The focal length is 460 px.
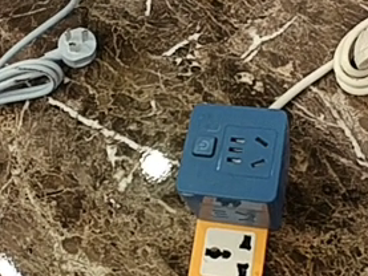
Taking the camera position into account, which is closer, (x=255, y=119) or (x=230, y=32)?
(x=255, y=119)

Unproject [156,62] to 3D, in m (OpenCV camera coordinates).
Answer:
(-0.025, -0.068, 0.412)

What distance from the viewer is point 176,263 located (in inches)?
13.00

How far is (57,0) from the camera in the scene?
474mm

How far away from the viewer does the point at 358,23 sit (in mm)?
394

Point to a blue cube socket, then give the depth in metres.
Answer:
(234,158), 0.260 metres

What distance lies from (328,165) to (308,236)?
0.059 meters

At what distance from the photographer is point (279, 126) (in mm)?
263

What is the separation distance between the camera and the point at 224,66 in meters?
0.397

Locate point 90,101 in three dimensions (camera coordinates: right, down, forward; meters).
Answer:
(-0.084, -0.033, 0.406)

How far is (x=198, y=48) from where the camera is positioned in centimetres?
41.1

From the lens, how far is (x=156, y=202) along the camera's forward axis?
1.162 ft

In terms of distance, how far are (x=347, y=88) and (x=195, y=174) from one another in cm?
17.2

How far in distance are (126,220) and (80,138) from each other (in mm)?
88

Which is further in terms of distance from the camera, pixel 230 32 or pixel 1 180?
pixel 230 32

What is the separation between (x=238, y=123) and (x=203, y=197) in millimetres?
48

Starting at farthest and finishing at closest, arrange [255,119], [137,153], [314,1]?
[314,1] > [137,153] > [255,119]

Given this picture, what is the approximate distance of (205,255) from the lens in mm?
298
